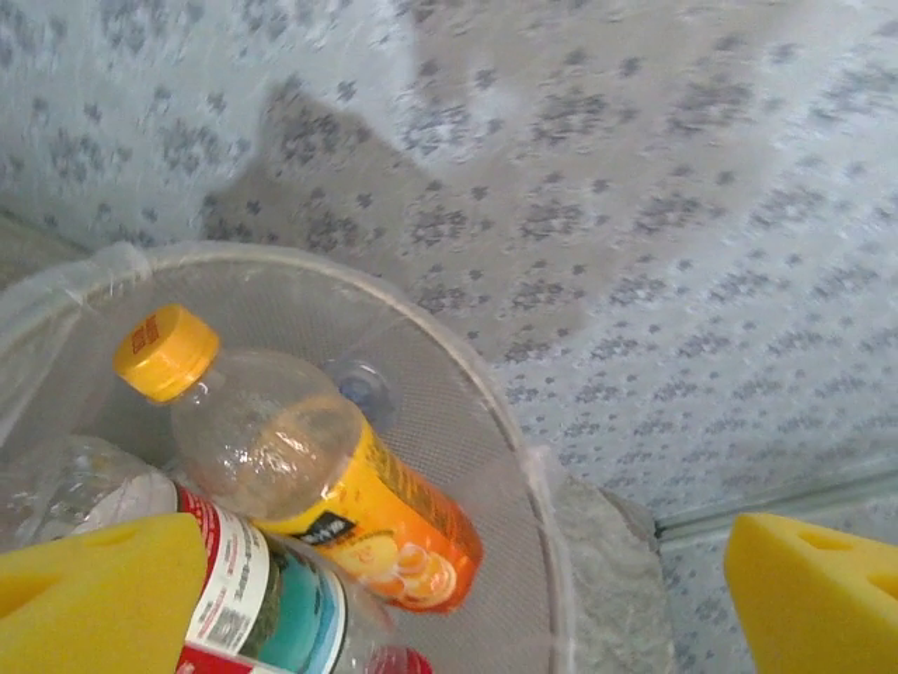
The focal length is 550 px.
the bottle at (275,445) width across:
2.4in
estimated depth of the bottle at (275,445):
8.0in
